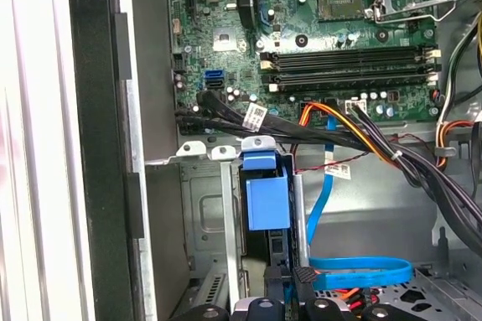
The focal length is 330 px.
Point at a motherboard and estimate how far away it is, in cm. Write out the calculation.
Location: (277, 29)
Endpoints: (172, 36), (435, 36)
Size in the image = 435 - 172 = 263 px
Real size ≈ 24.4 cm
Depth = focal length · real size / size in the image = 330 · 24.4 / 263 = 30.6 cm
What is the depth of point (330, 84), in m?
0.29
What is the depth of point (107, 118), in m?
0.15
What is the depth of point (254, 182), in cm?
16.9
